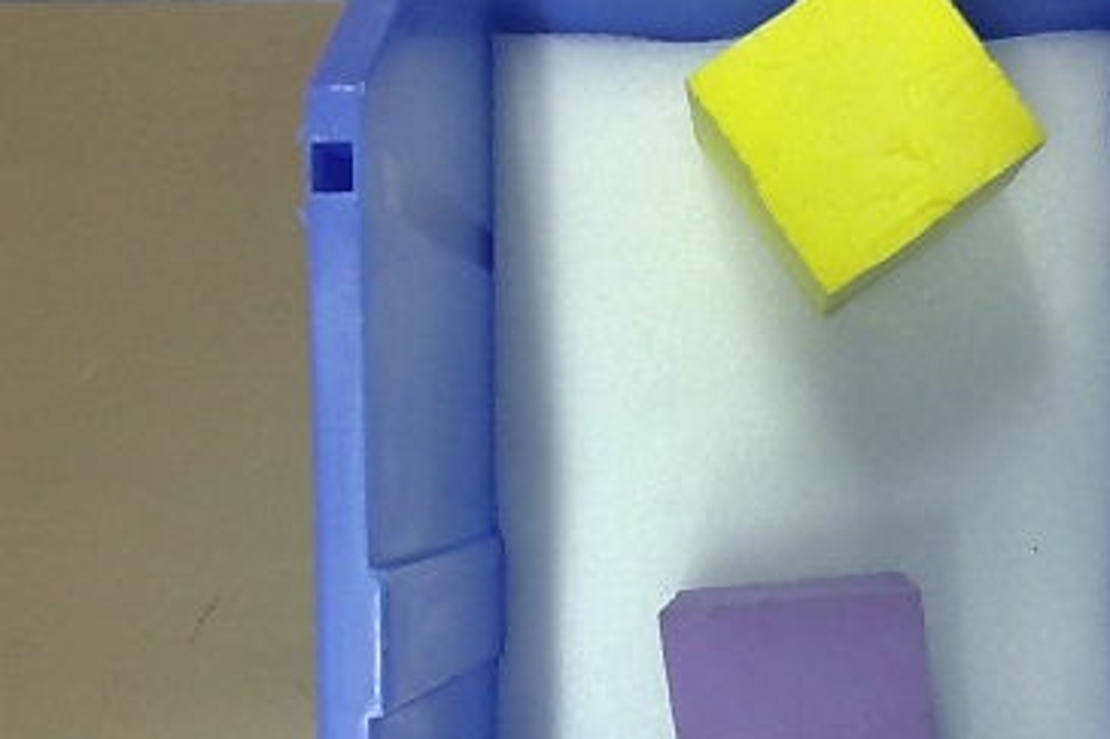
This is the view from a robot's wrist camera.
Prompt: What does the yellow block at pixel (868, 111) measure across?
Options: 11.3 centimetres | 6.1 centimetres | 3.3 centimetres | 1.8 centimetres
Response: 6.1 centimetres

